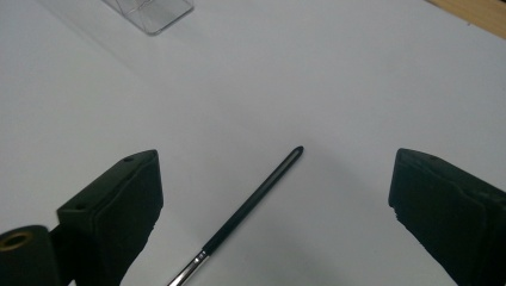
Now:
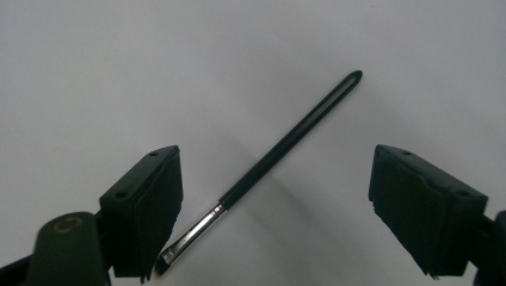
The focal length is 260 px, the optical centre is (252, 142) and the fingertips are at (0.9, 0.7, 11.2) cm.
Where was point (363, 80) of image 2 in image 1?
[305, 151]
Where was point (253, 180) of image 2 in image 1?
[229, 229]
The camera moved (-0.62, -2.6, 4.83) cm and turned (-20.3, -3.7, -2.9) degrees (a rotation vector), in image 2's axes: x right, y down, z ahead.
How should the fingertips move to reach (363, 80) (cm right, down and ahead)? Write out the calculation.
Match in image 1: (305, 151)
Lens distortion: small
With the camera's turn undone = (305, 151) rotated by (20.3, 3.7, 2.9) degrees = (328, 59)
Parallax in x = 328 - 363 = -35 px
Pixels from centre = 328 - 252 = 76 px
Depth = (focal length * move right - pixels from centre * move ahead) / parallax = (260 * (-0.62) - 76 * 4.83) / (-35) = (-161.2 - 367.08) / (-35) = -528.28 / (-35) = 15.1 cm
Right of the camera = (x - centre x) * depth / focal length = (363 - 252) * 15.1 / 260 = 6.4 cm
Down from the camera = (y - centre y) * depth / focal length = (80 - 142) * 15.1 / 260 = -3.6 cm
Offset = (right, down, depth) - fingertips = (6.4, -3.6, 15.1) - (0.9, 0.7, 11.2) = (5.5, -4.3, 3.9) cm
Between the fingers? no
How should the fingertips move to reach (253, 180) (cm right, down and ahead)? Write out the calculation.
Match in image 1: (229, 229)
Lens distortion: small
With the camera's turn undone = (229, 229) rotated by (20.3, 3.7, 2.9) degrees = (245, 133)
Parallax in y = 133 - 180 = -47 px
Pixels from centre = 133 - 142 = -9 px
Depth = (focal length * move down - pixels from centre * move ahead) / parallax = (260 * (-2.6) - (-9) * 4.83) / (-47) = (-676 - (-43.47)) / (-47) = -632.53 / (-47) = 13.5 cm
Right of the camera = (x - centre x) * depth / focal length = (253 - 252) * 13.5 / 260 = 0.1 cm
Down from the camera = (y - centre y) * depth / focal length = (180 - 142) * 13.5 / 260 = 2.0 cm
Offset = (right, down, depth) - fingertips = (0.1, 2.0, 13.5) - (0.9, 0.7, 11.2) = (-0.8, 1.3, 2.3) cm
Between the fingers? no
